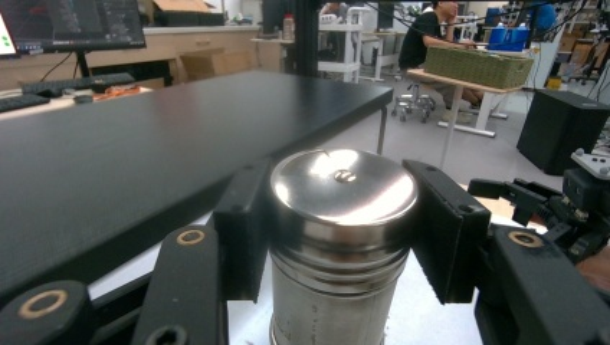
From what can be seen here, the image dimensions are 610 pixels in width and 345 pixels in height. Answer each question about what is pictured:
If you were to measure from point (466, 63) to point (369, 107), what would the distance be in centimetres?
131.0

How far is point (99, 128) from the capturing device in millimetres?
211

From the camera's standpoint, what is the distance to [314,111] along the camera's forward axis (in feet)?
0.826

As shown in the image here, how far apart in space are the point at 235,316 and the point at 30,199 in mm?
247

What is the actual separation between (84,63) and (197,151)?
5.667 ft

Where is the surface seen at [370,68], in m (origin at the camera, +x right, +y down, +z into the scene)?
(1.053, -1.708, 5.073)

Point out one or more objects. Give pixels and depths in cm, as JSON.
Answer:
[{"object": "canister", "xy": [338, 237], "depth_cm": 6.3}]

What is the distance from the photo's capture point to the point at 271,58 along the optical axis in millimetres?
2971

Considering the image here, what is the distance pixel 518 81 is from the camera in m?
1.345

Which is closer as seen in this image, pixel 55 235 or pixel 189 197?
pixel 55 235

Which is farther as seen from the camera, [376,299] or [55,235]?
[55,235]

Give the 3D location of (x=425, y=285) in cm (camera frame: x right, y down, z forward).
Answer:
(14.3, 13.4, 37.3)

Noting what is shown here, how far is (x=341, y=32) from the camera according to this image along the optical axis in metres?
2.732

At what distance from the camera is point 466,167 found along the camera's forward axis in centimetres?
218.3

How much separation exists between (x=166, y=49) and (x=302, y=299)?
2.806 meters

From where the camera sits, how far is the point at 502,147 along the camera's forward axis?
98.93 inches

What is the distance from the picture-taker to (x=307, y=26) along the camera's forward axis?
1303 millimetres

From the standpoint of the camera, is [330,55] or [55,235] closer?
[55,235]
